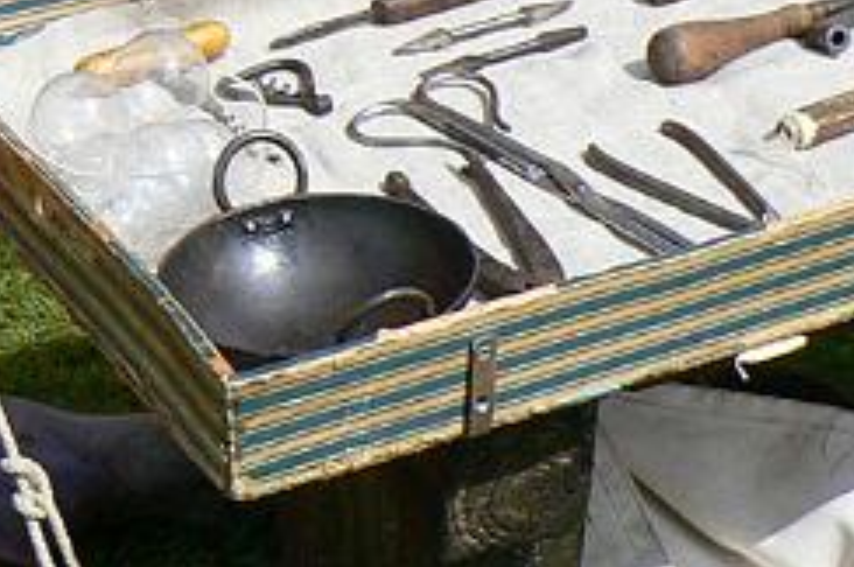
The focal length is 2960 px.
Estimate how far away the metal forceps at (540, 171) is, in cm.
279.3
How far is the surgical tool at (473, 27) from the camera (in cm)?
295.9
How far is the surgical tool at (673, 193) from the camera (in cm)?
272.7
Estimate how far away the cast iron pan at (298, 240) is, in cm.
262.3
